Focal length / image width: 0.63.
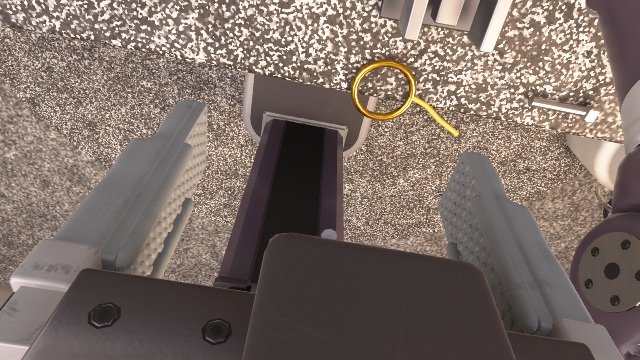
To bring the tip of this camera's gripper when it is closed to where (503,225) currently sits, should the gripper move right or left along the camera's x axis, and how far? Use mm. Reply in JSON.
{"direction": "right", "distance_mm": 50}

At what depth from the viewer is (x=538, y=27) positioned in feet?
1.881

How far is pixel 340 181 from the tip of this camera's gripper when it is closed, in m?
0.917

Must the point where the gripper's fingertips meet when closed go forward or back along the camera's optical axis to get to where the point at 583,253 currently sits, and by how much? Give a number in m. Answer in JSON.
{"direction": "forward", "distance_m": 0.128}

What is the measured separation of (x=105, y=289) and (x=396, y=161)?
161.3cm

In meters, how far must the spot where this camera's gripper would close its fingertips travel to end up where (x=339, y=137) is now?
1.099

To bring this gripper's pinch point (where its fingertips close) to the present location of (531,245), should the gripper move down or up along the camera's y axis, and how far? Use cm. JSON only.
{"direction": "down", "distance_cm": 2.7}

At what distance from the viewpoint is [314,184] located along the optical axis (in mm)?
1021

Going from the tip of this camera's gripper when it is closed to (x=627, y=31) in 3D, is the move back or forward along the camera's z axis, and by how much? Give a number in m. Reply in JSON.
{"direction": "forward", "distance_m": 0.165}

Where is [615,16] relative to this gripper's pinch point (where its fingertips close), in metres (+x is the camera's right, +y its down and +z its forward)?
(0.241, -0.127, 0.181)

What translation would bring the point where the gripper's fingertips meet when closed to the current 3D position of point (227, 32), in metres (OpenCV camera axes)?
(-0.139, -0.206, 0.438)

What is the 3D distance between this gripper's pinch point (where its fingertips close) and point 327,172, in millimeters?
916

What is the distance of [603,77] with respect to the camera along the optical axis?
0.611 metres

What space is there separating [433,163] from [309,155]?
70.9 centimetres

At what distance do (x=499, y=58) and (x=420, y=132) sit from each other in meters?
0.966

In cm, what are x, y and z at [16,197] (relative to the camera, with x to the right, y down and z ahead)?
(-136.7, 7.9, 184.1)

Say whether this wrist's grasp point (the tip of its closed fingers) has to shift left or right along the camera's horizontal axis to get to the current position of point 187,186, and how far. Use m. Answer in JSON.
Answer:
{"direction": "left", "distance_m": 0.048}

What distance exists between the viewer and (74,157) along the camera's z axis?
1697mm

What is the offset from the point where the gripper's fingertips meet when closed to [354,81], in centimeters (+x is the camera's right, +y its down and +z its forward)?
(4.8, -14.1, 46.3)

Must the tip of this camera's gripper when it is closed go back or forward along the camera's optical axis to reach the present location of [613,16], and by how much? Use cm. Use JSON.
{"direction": "forward", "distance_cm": 18.4}
